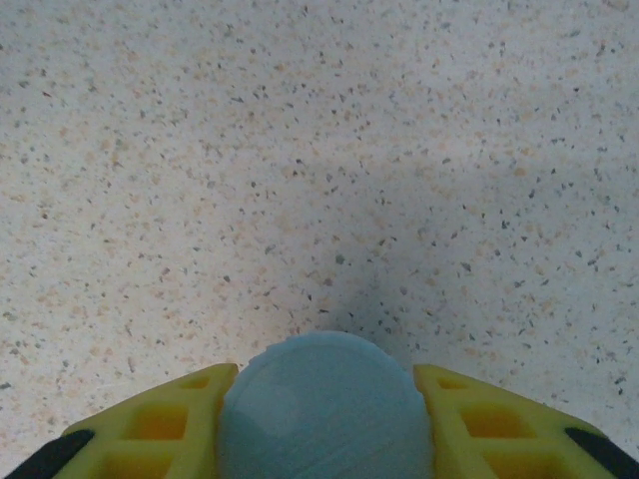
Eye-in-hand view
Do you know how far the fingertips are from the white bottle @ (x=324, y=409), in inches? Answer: 0.8 in.
